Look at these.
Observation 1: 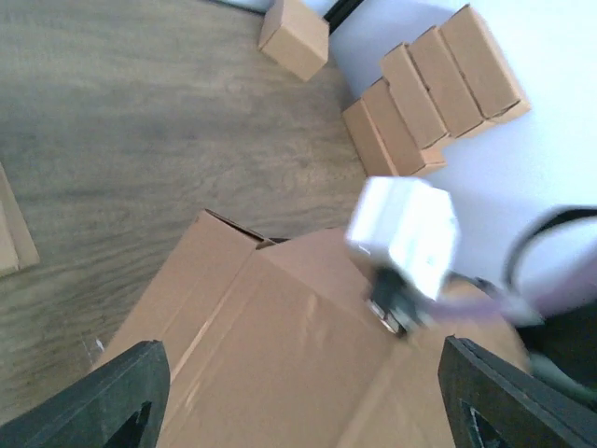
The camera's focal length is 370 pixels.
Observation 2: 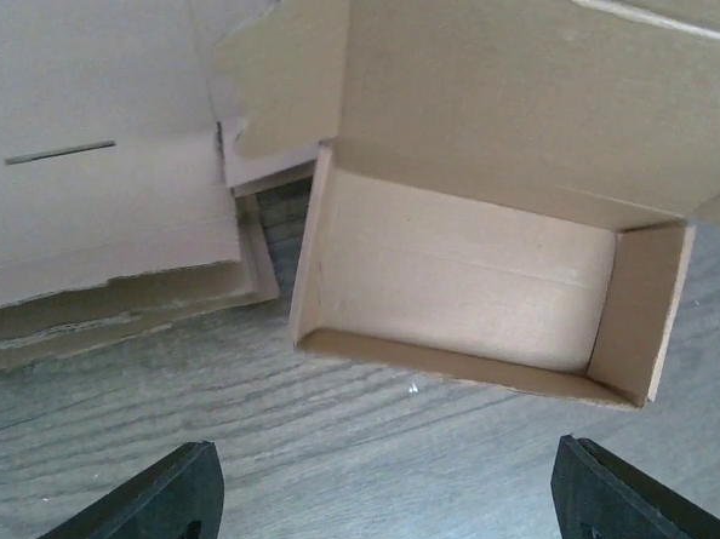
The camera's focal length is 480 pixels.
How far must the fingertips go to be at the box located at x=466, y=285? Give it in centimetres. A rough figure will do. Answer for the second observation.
19 cm

